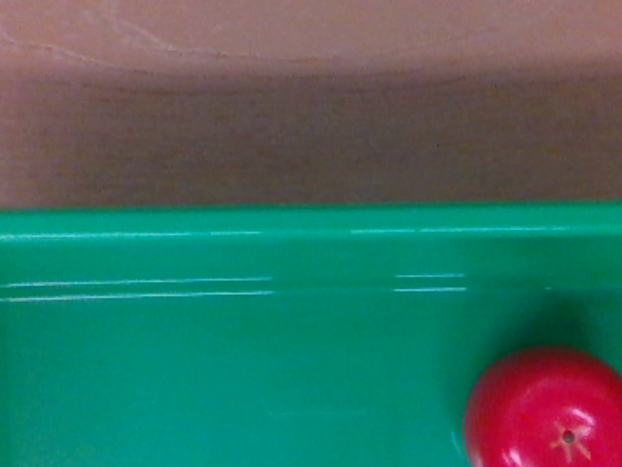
Give me the direct distance from the green plastic bin near <302, 222> to the light wooden table near <337, 4>. (Unit: centimeters)
16.9 cm or so.

Would you say the glossy red fruit near <551, 434> sits under 20 cm away from the camera?
no

closer one? the green plastic bin near <302, 222> / the point at <119, 13>
That would be the green plastic bin near <302, 222>.

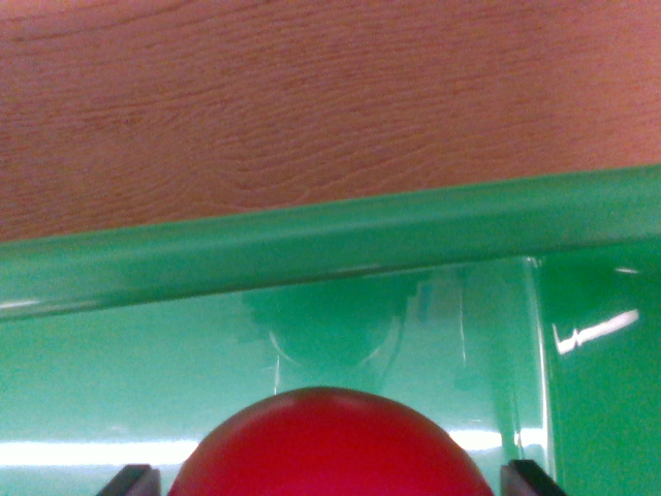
Give me the direct distance from the round red fruit near <332, 445> to the point at <142, 316>. (Unit: centimeters)
14.3 cm or so.

Would you say the brown wooden tabletop near <309, 94> sits under 60 cm away from the camera?
yes

closer one? the round red fruit near <332, 445> / the point at <525, 350>
That would be the round red fruit near <332, 445>.

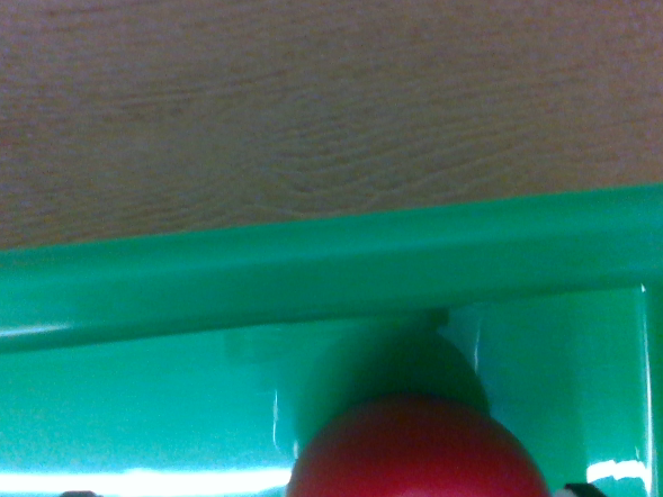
Give me the direct distance from the point at <215, 361> to the green bin near <330, 258>. (Unit: centimeters)
14.0 cm or so.

Would you say the green bin near <330, 258> sits under 15 cm away from the camera?
yes

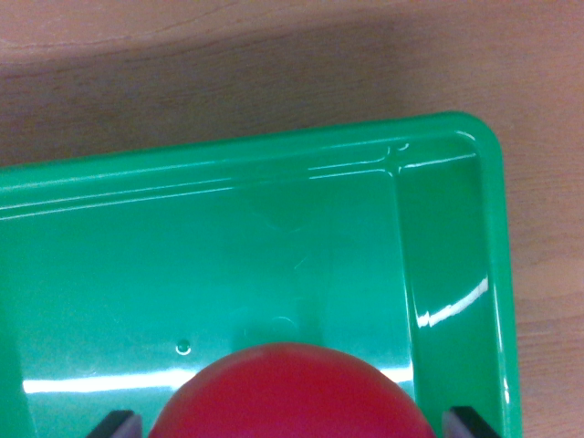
Give me the direct distance from the green plastic tray near <274, 173> to the point at <542, 74>. (Unit: centimeters)
19.9 cm or so.

Would you say the green plastic tray near <274, 173> sits under 52 cm away from the camera?
yes

